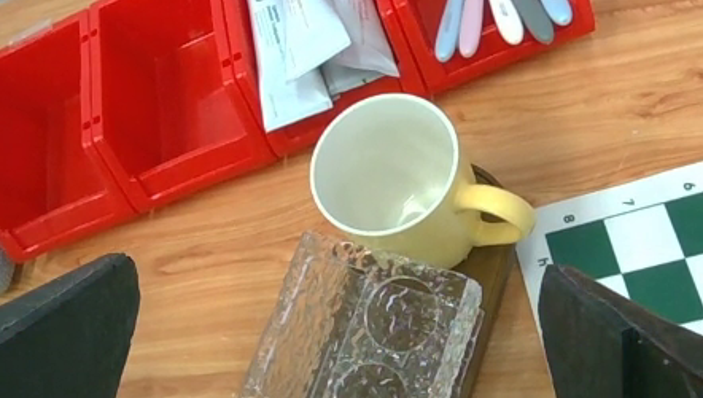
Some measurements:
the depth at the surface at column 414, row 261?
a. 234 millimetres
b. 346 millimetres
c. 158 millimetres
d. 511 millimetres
b. 346 millimetres
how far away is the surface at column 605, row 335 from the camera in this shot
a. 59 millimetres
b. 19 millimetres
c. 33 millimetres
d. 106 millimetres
d. 106 millimetres
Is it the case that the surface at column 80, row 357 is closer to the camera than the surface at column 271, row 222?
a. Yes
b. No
a. Yes
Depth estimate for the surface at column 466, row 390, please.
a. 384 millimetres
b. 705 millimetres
a. 384 millimetres
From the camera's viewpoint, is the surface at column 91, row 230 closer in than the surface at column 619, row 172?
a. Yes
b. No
b. No
